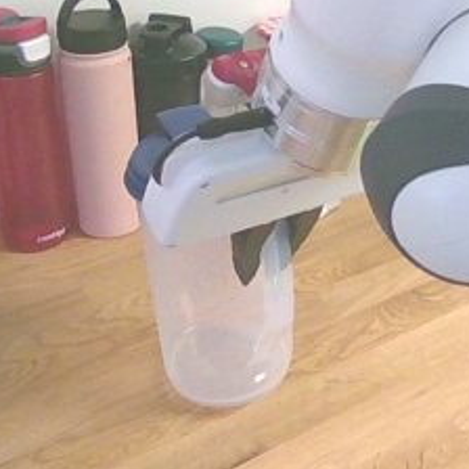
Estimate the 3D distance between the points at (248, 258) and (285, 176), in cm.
9.9
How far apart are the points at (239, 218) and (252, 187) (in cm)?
2.8
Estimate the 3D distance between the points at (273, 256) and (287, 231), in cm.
3.6
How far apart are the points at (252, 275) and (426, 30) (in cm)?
27.3
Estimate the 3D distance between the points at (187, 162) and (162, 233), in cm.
5.4
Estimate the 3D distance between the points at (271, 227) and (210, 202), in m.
0.085
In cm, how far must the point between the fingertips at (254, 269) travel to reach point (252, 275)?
1.9
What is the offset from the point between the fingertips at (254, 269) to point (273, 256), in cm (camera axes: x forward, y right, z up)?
-1.8, 1.6, 1.2
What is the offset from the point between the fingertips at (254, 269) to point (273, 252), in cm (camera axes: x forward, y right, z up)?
-1.9, 1.6, 1.5
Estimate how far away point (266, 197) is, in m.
0.505
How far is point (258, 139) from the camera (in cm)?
47.5
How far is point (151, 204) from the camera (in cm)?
48.1
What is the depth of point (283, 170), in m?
0.490
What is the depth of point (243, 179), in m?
0.476
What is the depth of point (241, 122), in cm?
45.7
